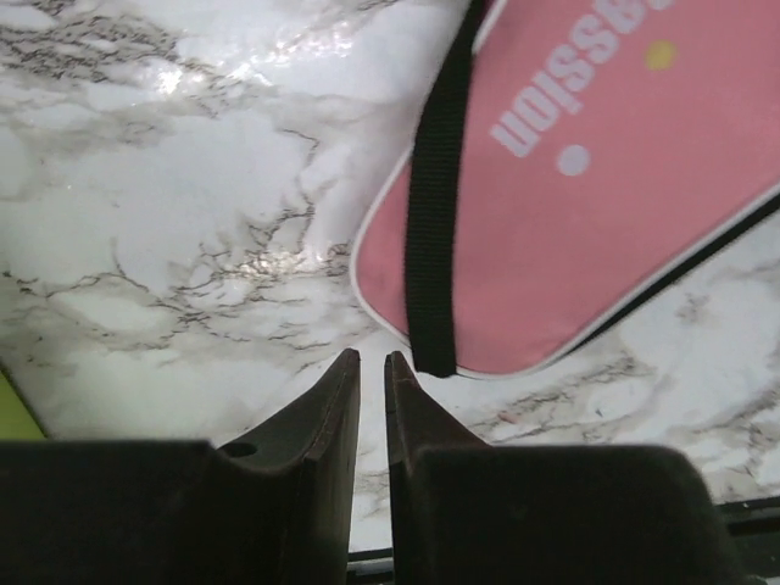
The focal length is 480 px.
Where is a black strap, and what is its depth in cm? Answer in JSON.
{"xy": [440, 131], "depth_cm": 16.2}
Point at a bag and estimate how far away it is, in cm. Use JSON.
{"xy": [613, 152], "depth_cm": 16.0}
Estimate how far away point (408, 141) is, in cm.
19.5
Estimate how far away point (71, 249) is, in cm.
21.4
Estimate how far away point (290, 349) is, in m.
0.238
